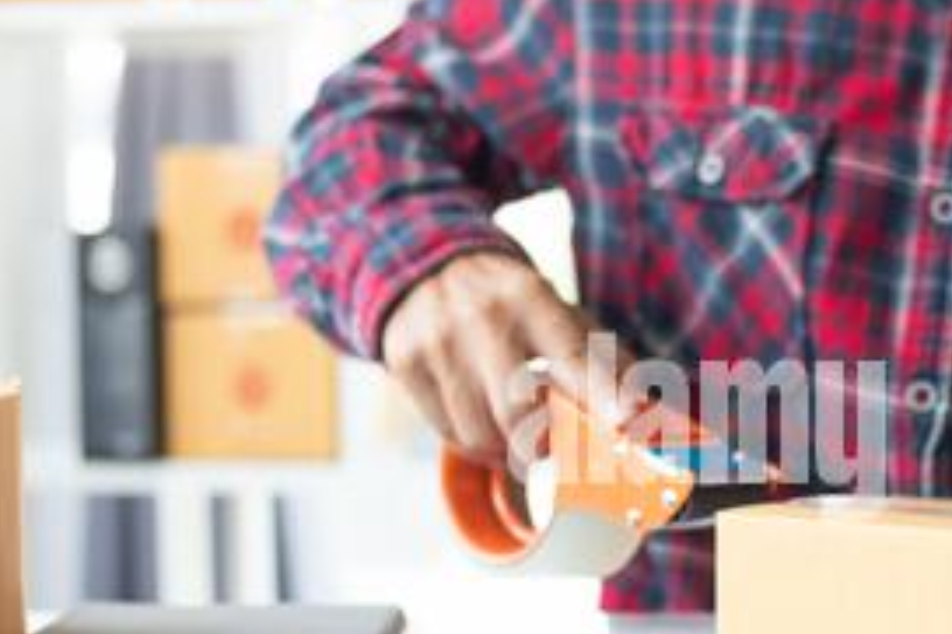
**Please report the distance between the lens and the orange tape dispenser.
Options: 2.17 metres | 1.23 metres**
1.23 metres

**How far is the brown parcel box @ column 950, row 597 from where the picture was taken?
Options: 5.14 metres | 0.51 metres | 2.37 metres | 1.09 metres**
1.09 metres

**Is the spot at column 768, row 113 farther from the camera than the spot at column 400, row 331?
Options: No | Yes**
Yes

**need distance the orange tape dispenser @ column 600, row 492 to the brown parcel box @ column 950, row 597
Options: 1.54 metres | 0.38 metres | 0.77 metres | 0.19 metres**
0.19 metres

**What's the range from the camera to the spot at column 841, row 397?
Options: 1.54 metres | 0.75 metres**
1.54 metres

